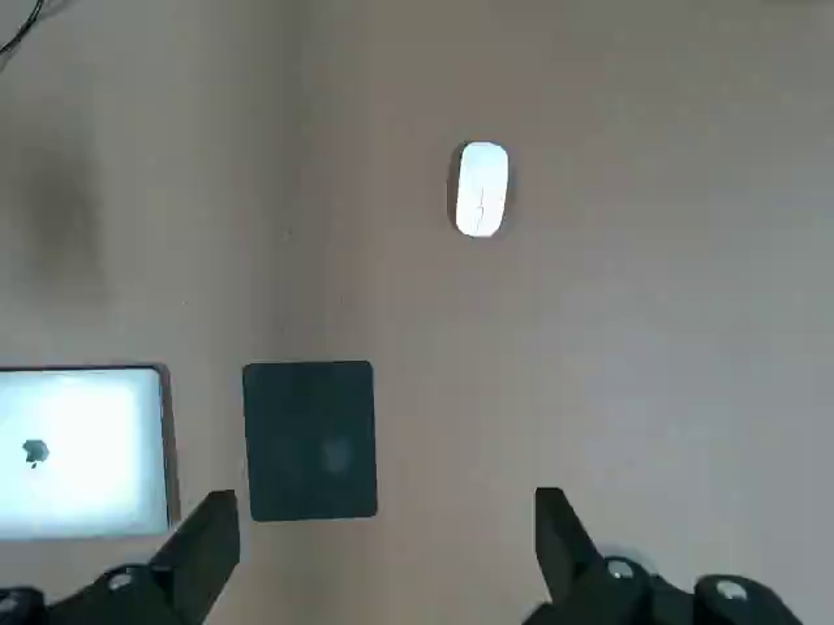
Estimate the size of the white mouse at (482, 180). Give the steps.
Physical size ~ 11.1 cm
Edge pixels: (477, 235), (487, 142)
Size in pixels = sqrt((487 - 477)**2 + (235 - 142)**2) = 94 px
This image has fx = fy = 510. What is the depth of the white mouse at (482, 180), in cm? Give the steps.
Depth = focal length * physical size / size in pixels = 510 * 11.1 / 94 = 60.2 cm
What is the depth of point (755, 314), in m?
0.644
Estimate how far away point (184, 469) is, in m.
0.637
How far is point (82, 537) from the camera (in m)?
0.638
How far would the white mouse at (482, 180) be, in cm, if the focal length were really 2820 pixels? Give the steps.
Depth = focal length * physical size / size in pixels = 2820 * 11.1 / 94 = 333.0 cm
